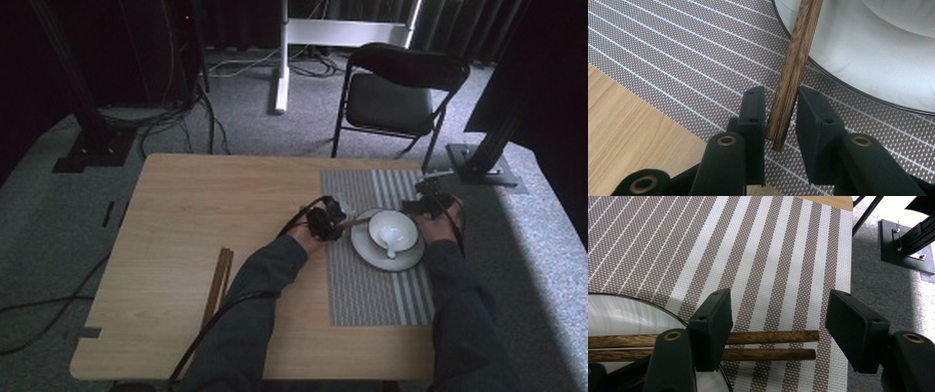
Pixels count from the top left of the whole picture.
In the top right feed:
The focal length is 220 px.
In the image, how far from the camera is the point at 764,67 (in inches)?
5.94

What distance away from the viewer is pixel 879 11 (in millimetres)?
109

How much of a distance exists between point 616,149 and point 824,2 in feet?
0.566

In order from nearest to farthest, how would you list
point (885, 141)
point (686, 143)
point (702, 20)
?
point (885, 141)
point (686, 143)
point (702, 20)

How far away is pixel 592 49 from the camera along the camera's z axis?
186 mm

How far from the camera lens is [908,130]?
0.396 ft

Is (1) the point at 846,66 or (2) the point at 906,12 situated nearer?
(2) the point at 906,12

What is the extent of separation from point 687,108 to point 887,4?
128 mm

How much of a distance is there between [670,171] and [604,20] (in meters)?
0.155

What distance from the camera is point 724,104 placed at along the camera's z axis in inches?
5.74

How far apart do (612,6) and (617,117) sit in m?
0.112

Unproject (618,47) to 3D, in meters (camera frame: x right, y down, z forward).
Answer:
(-0.118, -0.042, 0.181)

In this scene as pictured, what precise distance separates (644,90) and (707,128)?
6.0 cm

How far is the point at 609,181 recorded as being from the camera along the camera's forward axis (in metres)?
0.141

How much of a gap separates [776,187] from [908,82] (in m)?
0.093

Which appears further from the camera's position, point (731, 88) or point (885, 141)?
point (731, 88)

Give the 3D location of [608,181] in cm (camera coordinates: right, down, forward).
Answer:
(-9.9, 5.4, 14.1)

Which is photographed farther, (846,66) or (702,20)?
(702,20)

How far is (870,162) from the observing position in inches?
2.39

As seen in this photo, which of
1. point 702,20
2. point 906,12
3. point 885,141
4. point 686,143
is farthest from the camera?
point 702,20

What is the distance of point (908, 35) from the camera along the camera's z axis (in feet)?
0.431

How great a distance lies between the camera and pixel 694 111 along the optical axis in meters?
0.148

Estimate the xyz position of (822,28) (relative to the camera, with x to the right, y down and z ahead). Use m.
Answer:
(0.039, -0.045, 0.143)
